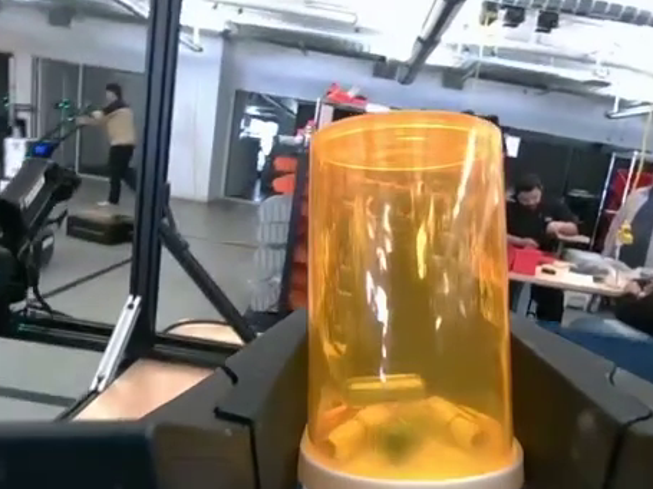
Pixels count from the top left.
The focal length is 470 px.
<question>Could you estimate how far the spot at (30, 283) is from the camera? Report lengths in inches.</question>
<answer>31.9</answer>
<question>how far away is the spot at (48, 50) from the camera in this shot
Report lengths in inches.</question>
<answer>174.4</answer>
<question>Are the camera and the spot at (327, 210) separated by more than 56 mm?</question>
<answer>Yep.</answer>
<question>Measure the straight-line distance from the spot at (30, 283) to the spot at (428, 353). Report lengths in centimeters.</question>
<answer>89.5</answer>
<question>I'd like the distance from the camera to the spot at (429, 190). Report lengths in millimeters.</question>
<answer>81</answer>
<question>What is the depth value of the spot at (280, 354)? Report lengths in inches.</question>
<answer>3.1</answer>
